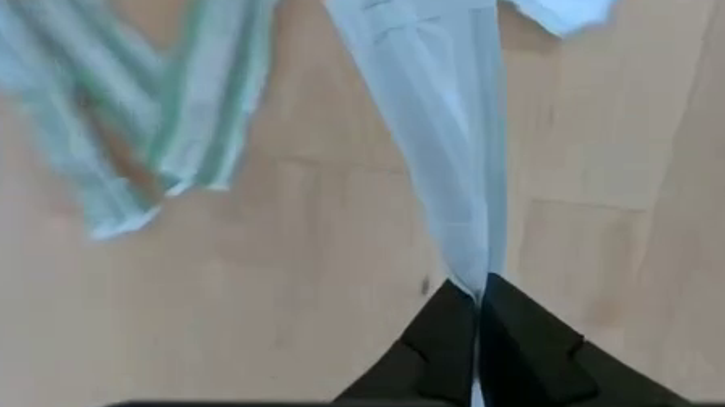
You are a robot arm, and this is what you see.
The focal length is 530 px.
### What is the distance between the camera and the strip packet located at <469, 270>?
Around 10 centimeters

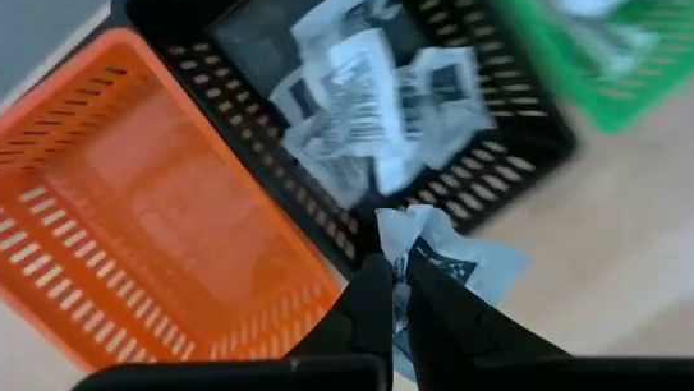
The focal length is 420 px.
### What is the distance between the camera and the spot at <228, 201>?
Around 22 centimeters

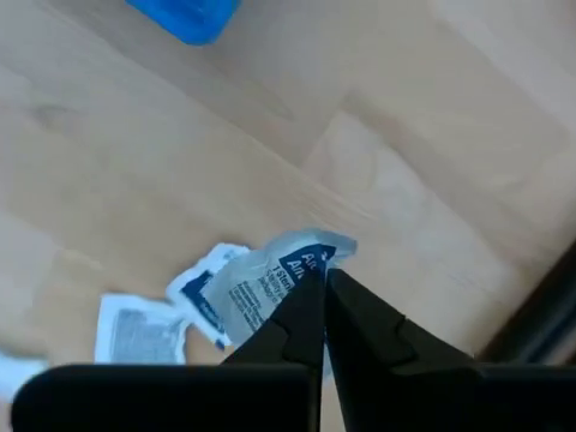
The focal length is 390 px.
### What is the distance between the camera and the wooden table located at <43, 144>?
Around 17 centimeters

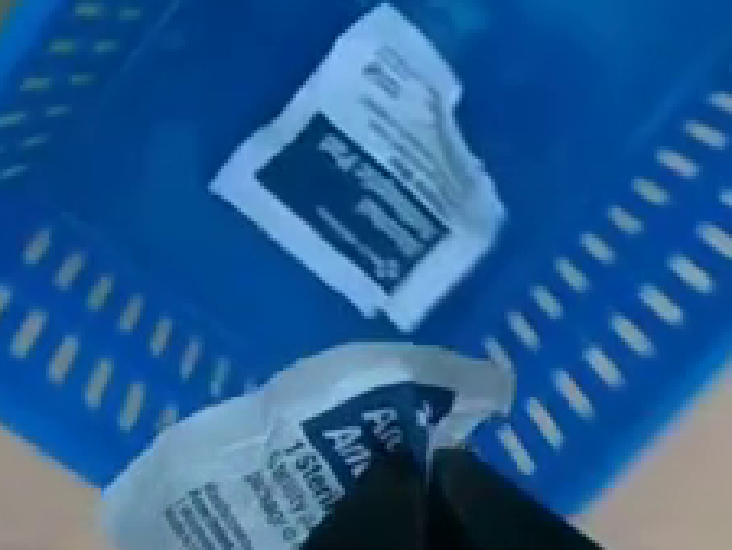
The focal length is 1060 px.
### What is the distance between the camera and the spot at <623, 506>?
Around 24 centimeters

